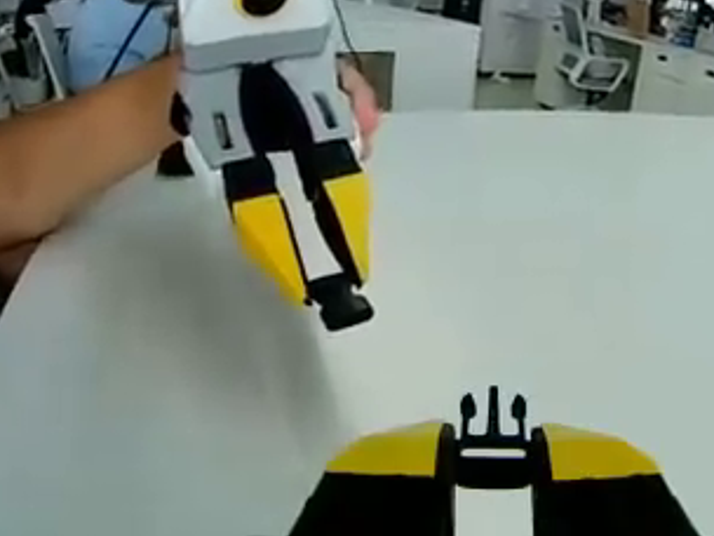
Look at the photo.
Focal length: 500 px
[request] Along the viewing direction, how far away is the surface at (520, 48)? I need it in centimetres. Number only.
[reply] 413.7
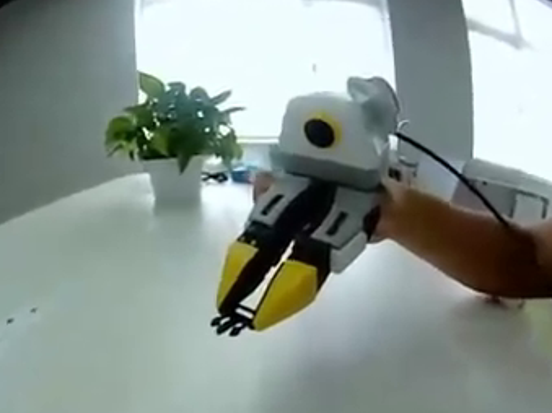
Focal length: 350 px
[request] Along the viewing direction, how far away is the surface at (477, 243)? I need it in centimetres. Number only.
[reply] 34.9
